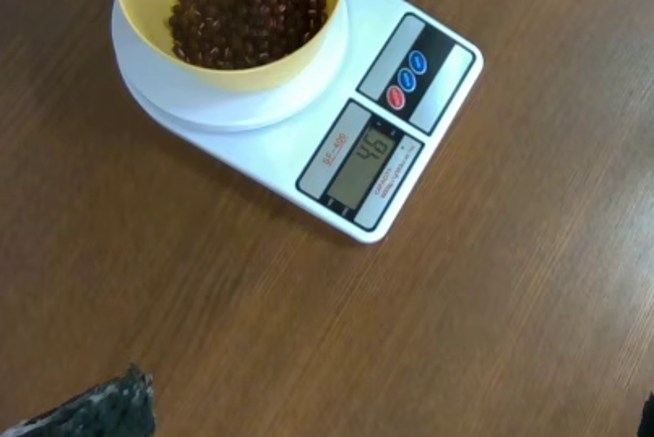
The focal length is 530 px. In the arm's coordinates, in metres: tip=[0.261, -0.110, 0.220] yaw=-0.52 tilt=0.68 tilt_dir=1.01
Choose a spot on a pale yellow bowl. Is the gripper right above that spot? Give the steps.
Pale yellow bowl: pixel (231, 5)
Where the gripper would land: (388, 366)
Error right in the picture ~ -0.098 m
Error up in the picture ~ 0.208 m
Picture right, in the arm's axes = (cos(yaw), sin(yaw)) = (cos(-0.52), sin(-0.52)) = (0.868, -0.497)
Picture up, in the arm's axes = (-sin(yaw), cos(yaw)) = (0.497, 0.868)
Move = error right * picture right + error up * picture up = -0.098 * (0.868, -0.497) + 0.208 * (0.497, 0.868) = (0.018, 0.229) m
New position = tip + move = (0.261, -0.110) + (0.018, 0.229) = (0.279, 0.119) m
Distance to move = sqrt(0.018**2 + 0.229**2) = 0.230 m
Lined up (within 0.02 m)? 0.230 >= 0.02, so no
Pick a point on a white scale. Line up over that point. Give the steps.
White scale: pixel (370, 160)
Where the gripper would land: (388, 366)
Error right in the picture ~ -0.014 m
Error up in the picture ~ 0.125 m
Picture right, in the arm's axes = (cos(yaw), sin(yaw)) = (cos(-0.52), sin(-0.52)) = (0.868, -0.497)
Picture up, in the arm's axes = (-sin(yaw), cos(yaw)) = (0.497, 0.868)
Move = error right * picture right + error up * picture up = -0.014 * (0.868, -0.497) + 0.125 * (0.497, 0.868) = (0.050, 0.115) m
New position = tip + move = (0.261, -0.110) + (0.050, 0.115) = (0.311, 0.005) m
Distance to move = sqrt(0.050**2 + 0.115**2) = 0.125 m
Already lined up (within 0.02 m)? 0.125 >= 0.02, so no
